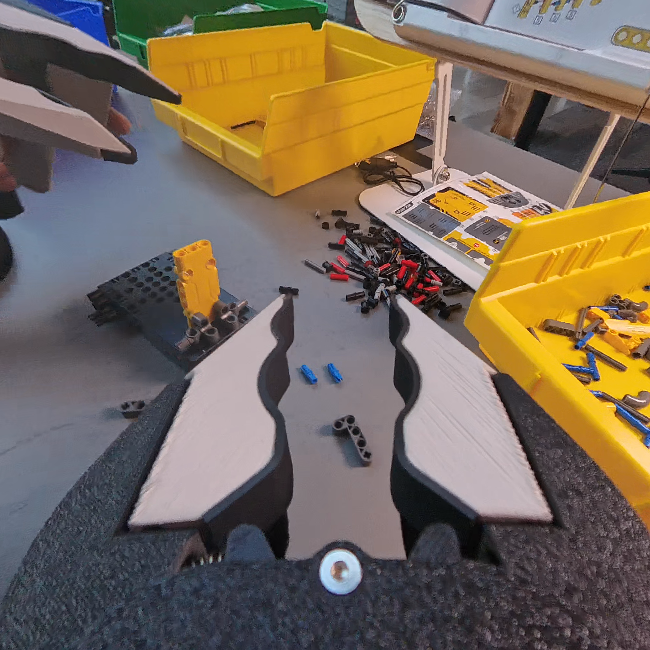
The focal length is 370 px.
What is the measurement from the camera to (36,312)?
0.934 ft

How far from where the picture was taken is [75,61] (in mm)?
225

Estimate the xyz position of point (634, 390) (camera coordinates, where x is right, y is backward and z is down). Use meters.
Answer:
(0.222, -0.248, 0.047)

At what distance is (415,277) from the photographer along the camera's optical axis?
0.323 m

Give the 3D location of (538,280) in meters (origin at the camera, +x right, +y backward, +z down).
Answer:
(0.150, -0.249, -0.031)

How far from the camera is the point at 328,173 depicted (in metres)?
0.450

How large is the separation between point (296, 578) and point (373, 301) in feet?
0.850

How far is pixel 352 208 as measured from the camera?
405mm

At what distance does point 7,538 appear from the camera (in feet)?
0.605

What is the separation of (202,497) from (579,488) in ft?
0.225

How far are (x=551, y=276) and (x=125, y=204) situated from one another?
0.397 meters

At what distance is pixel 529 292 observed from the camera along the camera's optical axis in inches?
9.90

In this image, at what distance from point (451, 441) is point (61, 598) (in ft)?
0.225

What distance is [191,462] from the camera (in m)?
0.073

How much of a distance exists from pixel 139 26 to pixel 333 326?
69.8 centimetres

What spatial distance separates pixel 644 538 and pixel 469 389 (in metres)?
0.040

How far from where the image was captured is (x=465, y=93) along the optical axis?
2952 mm

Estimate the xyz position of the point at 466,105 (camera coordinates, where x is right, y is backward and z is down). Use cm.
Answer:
(107.3, -274.6, -163.6)
